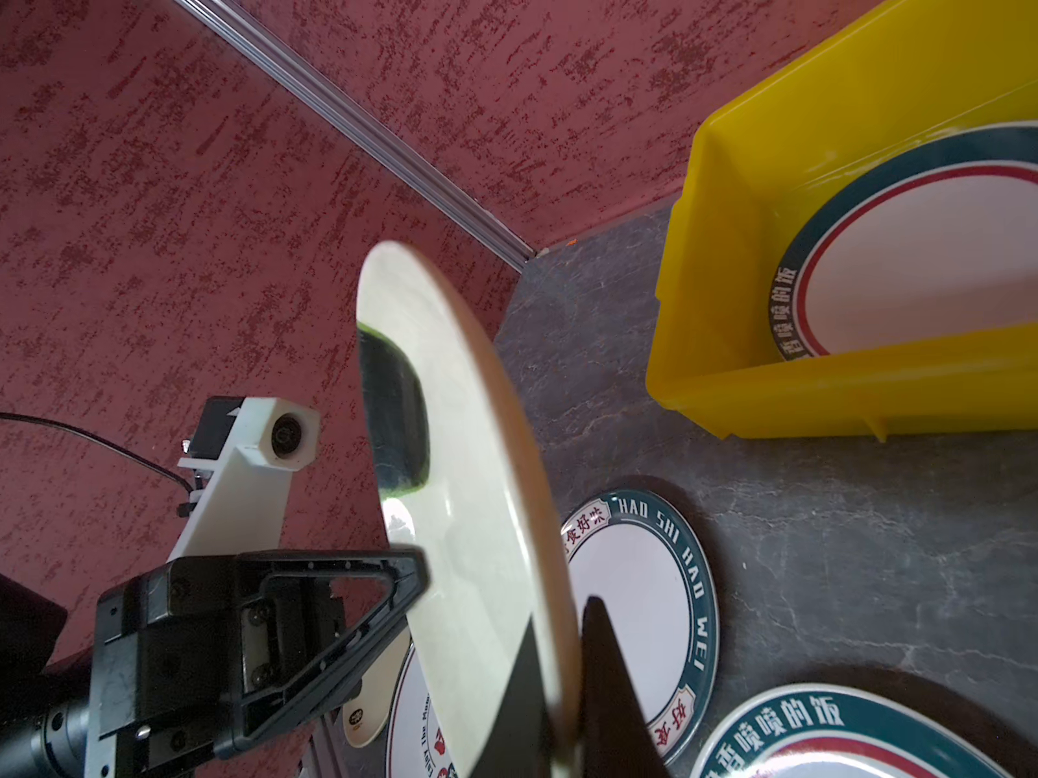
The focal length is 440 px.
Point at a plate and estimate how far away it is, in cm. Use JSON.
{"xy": [630, 541], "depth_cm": 35.5}
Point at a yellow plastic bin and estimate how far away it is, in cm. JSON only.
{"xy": [933, 69], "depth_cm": 28.2}
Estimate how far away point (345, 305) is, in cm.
65.1
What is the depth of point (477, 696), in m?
0.144
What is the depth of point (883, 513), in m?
0.244
